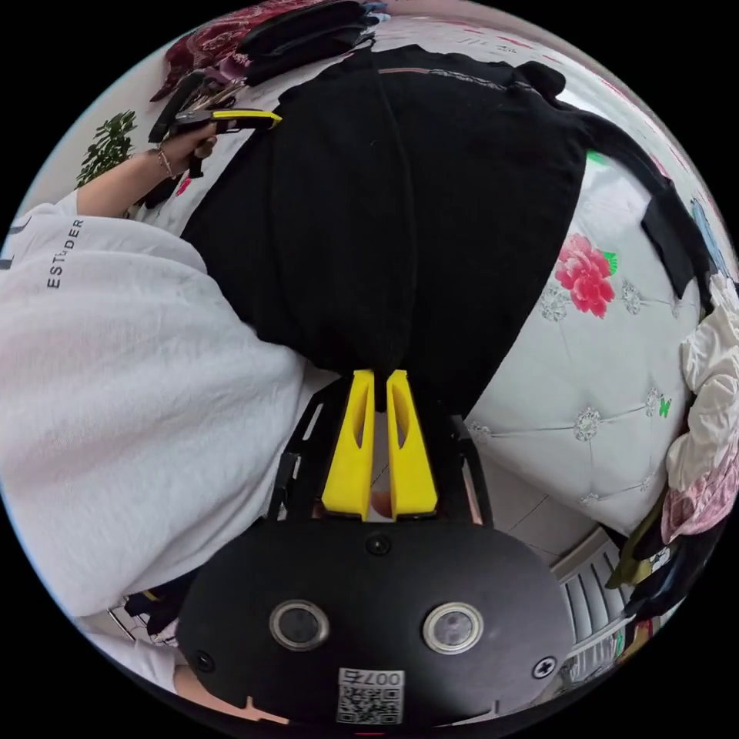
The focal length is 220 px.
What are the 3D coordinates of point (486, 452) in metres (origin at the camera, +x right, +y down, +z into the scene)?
(0.132, 0.083, 0.209)

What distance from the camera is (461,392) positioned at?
19.0 cm

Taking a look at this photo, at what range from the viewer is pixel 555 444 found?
0.166 meters

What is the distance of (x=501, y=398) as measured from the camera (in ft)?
0.588

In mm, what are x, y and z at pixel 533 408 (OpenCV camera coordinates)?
(160, 30, 170)

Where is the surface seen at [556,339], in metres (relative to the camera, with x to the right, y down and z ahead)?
(0.177, -0.035, 0.155)

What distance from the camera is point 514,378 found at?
17.2 centimetres

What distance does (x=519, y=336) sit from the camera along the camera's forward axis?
166 millimetres

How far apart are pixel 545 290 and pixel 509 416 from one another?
0.126m

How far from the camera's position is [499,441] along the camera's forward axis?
19.3 cm

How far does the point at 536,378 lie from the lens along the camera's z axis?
16.5cm

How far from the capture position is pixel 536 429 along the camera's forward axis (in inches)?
6.74

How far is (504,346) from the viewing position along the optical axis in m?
0.168
